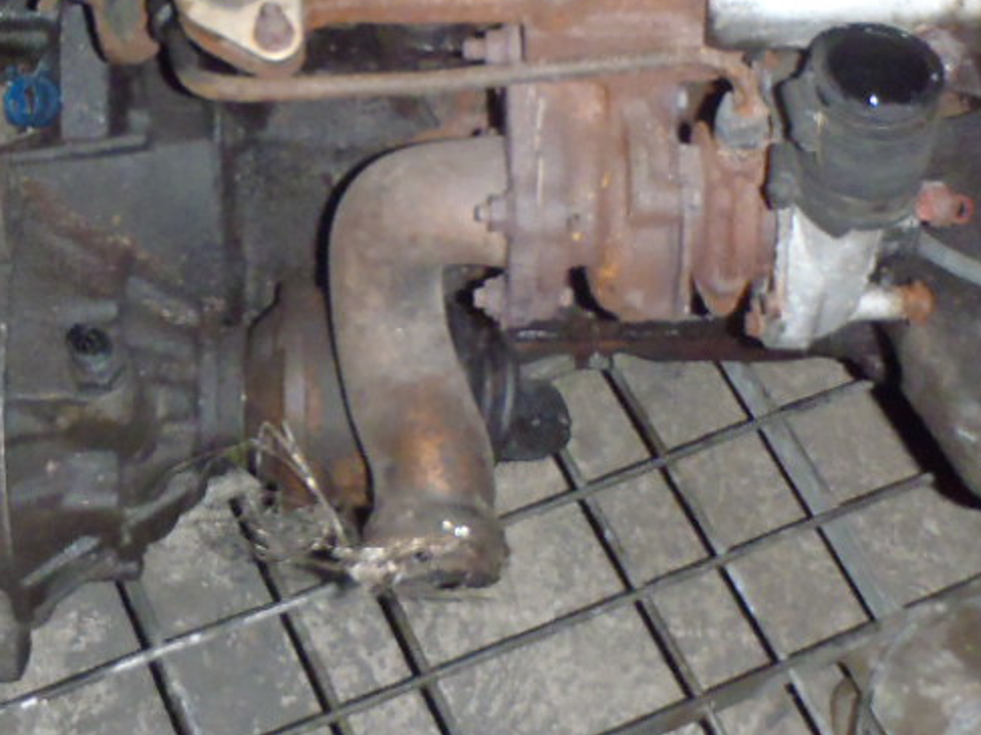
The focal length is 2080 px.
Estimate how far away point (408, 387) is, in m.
0.865
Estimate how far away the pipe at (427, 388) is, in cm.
90.5
